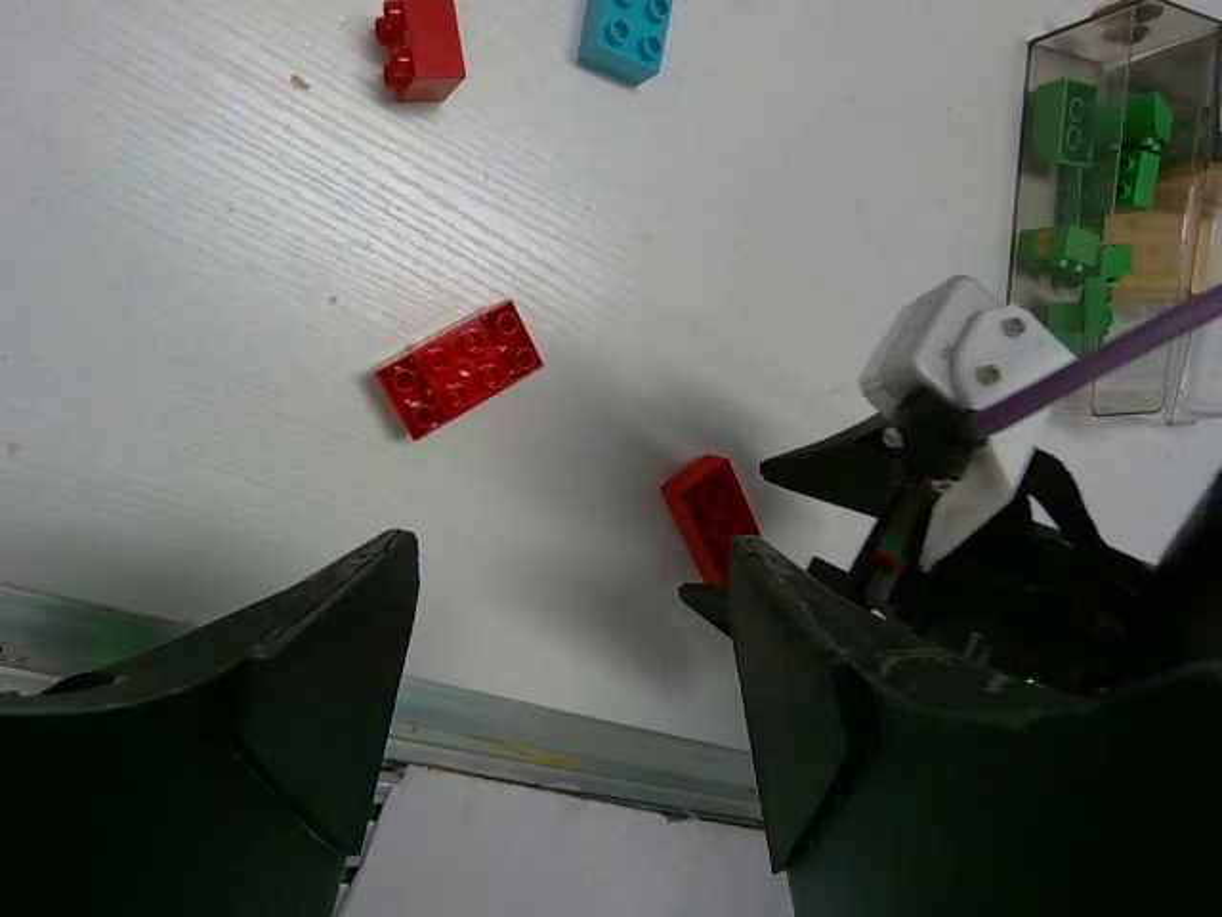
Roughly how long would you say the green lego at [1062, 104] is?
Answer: 48 mm
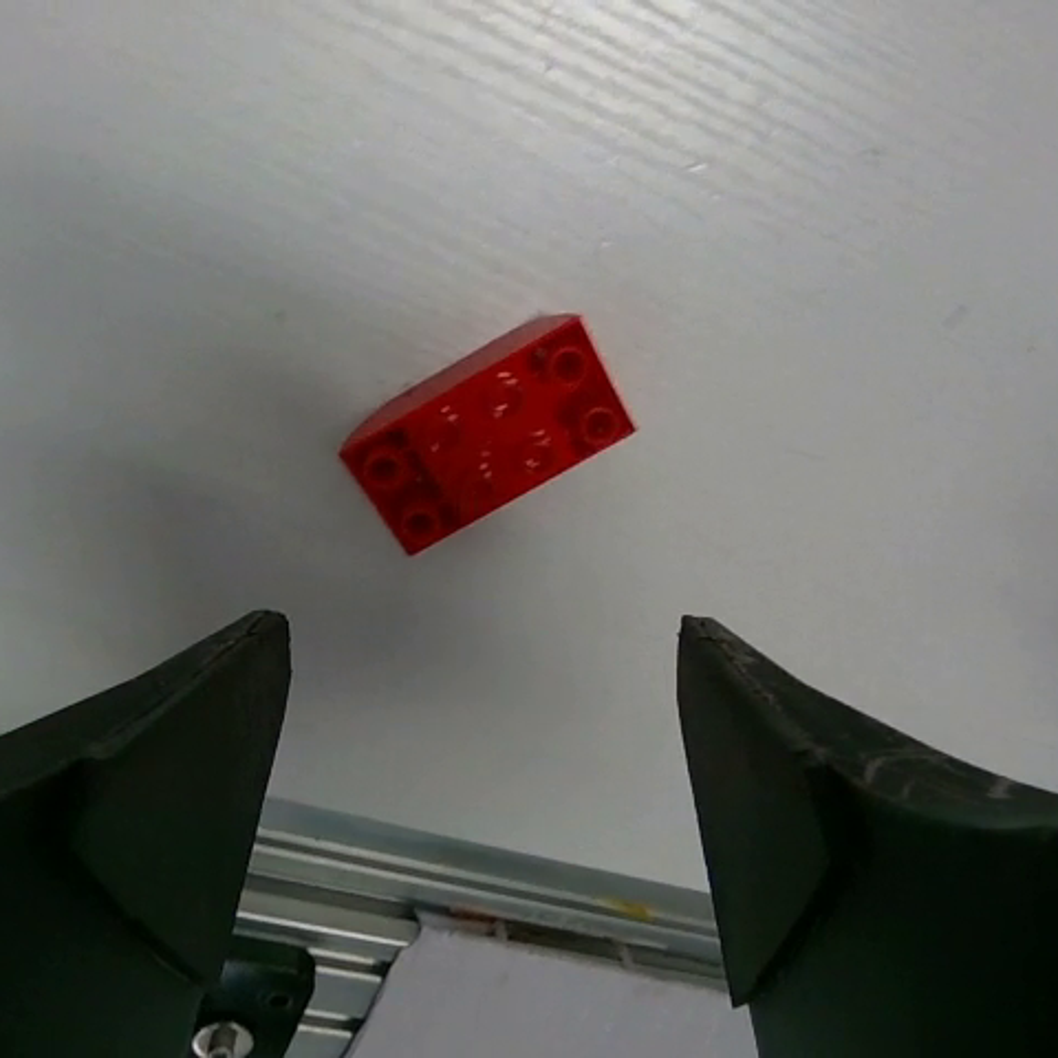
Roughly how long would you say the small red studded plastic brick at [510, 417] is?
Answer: 62 mm
